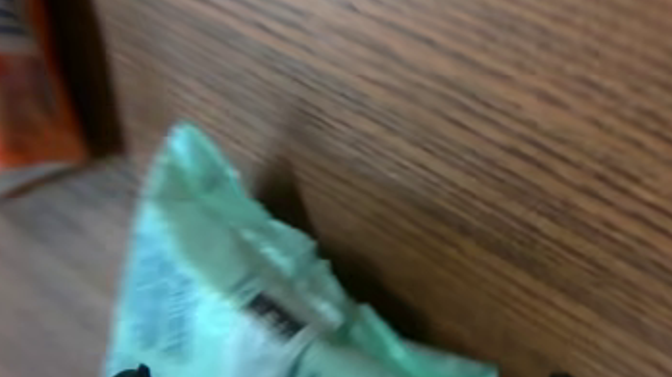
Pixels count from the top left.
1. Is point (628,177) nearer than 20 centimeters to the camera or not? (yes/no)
yes
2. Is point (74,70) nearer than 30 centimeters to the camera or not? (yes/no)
yes
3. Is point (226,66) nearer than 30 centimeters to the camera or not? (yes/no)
yes
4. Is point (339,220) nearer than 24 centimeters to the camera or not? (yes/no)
yes
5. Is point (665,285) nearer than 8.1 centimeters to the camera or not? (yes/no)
no
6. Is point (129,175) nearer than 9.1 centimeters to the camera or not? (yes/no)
no
